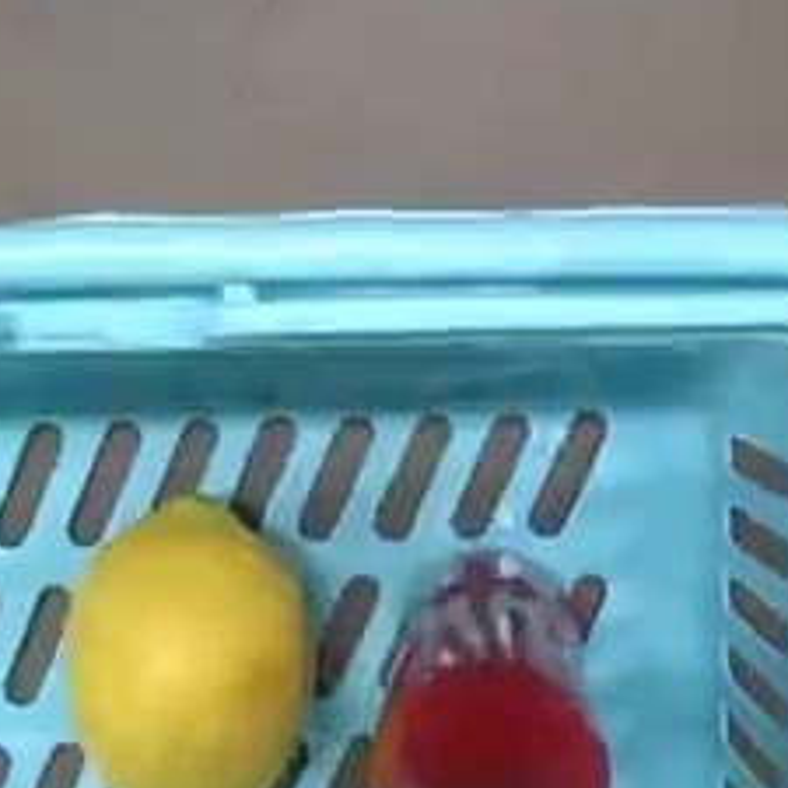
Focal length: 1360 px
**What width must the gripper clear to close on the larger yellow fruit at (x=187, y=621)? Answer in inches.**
The larger yellow fruit at (x=187, y=621): about 2.8 in.

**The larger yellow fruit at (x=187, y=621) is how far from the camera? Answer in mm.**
Approximately 337 mm.

